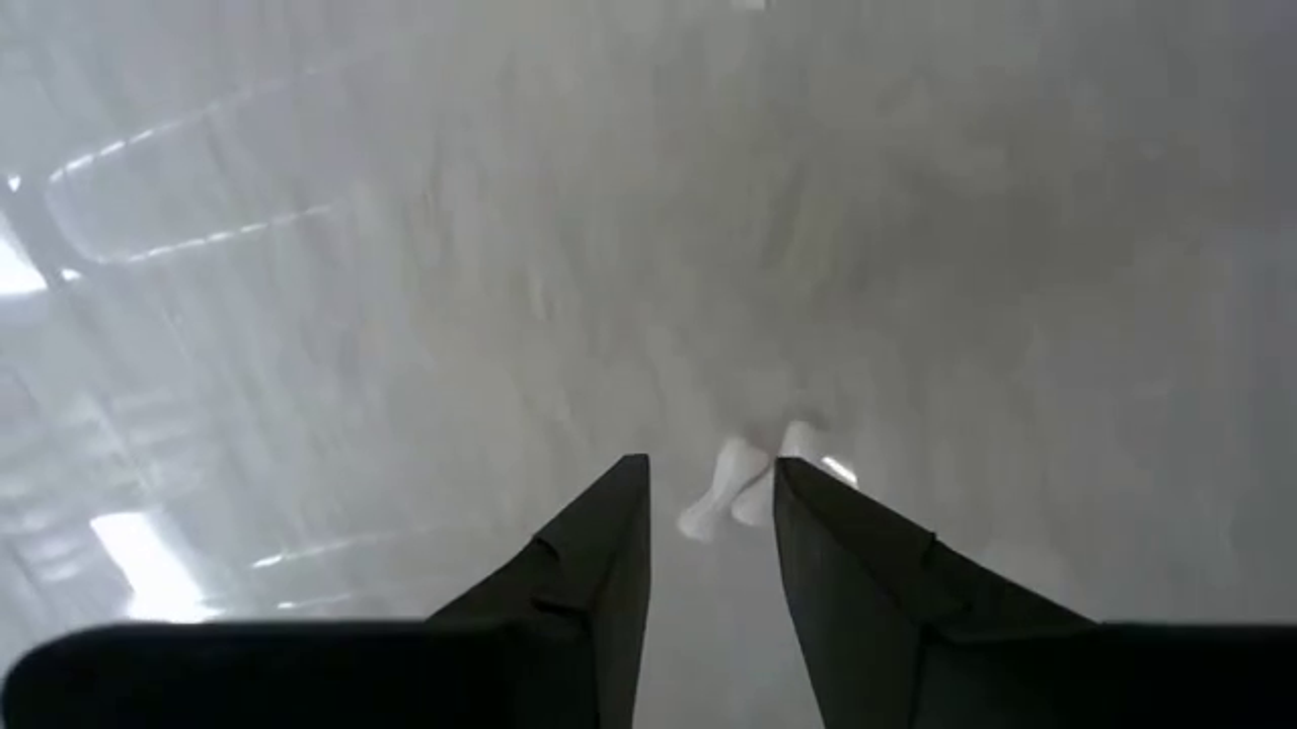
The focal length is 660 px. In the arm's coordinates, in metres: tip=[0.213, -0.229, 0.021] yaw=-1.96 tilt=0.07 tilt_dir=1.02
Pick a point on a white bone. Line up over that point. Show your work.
White bone: at (724, 489)
Going straight down, the gripper lands at: (713, 423)
Gap right in the picture ≈ 0.003 m
Gap up in the picture ≈ -0.016 m
Picture right, in the arm's axes = (cos(yaw), sin(yaw)) = (cos(-1.96), sin(-1.96)) = (-0.379, -0.925)
Picture up, in the arm's axes = (-sin(yaw), cos(yaw)) = (0.925, -0.379)
Move = gap right × picture right + gap up × picture up = 0.003 × (-0.379, -0.925) + (-0.016) × (0.925, -0.379) = (-0.016, 0.003) m
New position = tip + move = (0.213, -0.229) + (-0.016, 0.003) = (0.197, -0.226) m
Length of the move = √((-0.016)² + 0.003²) = 0.016 m
Lined up already (within 0.02 m)? 0.016 < 0.02, so yes
